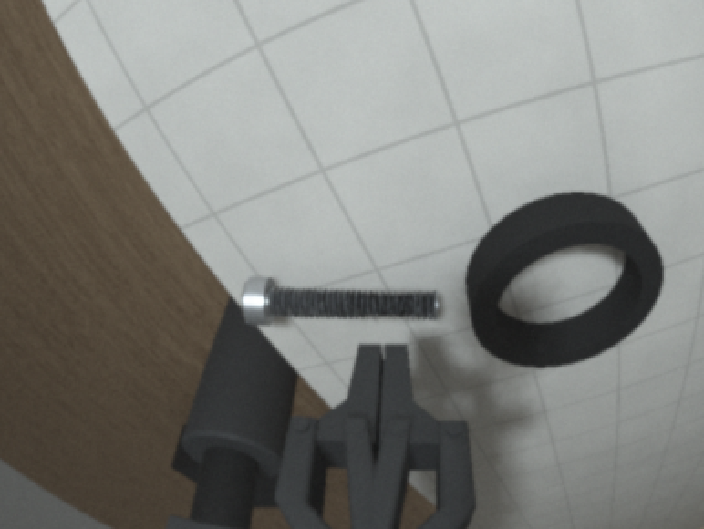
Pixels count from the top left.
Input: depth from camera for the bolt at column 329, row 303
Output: 217 mm.
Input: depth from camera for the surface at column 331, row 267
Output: 222 mm.
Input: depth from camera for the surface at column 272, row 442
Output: 334 mm.
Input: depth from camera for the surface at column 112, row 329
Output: 1364 mm.
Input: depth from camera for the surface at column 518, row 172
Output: 178 mm.
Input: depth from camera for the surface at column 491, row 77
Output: 153 mm.
